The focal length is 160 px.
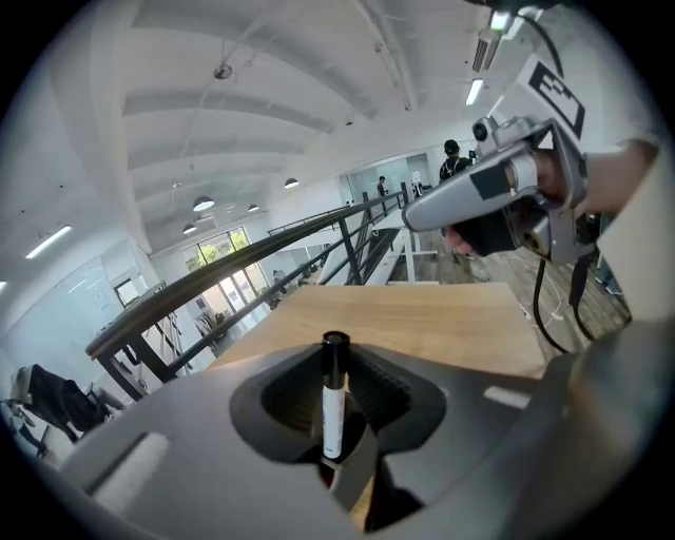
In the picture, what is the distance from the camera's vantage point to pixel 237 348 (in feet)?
1.394

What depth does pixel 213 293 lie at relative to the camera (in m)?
6.034

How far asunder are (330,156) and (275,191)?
265.9 centimetres

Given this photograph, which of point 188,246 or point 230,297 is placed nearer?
point 188,246

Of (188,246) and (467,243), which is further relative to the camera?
(188,246)

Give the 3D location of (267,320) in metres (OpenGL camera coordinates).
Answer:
(-0.251, -0.185, -0.541)

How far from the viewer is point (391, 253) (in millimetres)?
2369

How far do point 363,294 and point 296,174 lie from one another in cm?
622.0

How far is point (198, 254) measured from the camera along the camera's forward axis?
5.115 meters

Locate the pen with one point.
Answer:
(334,406)

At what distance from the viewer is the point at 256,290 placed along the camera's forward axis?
720.4 cm

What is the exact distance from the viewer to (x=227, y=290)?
6522 millimetres

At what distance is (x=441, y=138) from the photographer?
10.606ft

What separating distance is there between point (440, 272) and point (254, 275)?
762.5cm

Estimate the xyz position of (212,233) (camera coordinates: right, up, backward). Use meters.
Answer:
(-4.990, 1.459, -5.417)

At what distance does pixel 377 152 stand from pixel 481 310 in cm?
538.2

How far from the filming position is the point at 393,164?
5.169 meters

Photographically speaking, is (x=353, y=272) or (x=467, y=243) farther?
(x=353, y=272)
